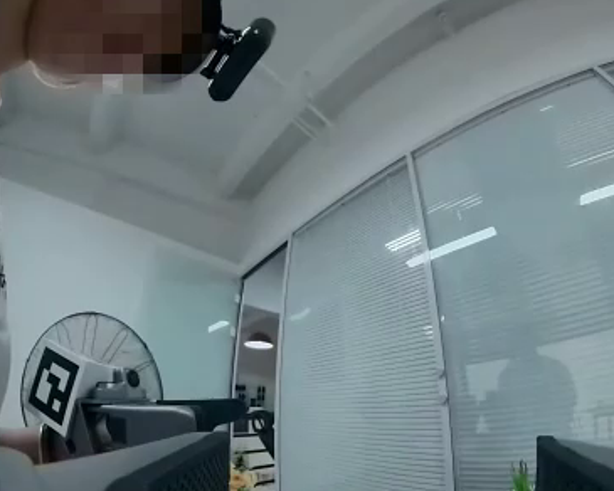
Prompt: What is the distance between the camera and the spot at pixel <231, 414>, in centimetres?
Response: 24.0 centimetres

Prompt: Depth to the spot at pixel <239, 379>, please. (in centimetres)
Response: 205.7 centimetres

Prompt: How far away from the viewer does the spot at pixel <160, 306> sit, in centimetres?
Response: 204.0 centimetres

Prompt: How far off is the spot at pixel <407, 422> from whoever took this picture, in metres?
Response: 0.726 metres

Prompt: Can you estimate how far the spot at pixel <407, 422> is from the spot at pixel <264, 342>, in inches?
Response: 55.4 inches

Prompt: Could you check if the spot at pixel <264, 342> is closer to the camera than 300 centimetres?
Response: yep

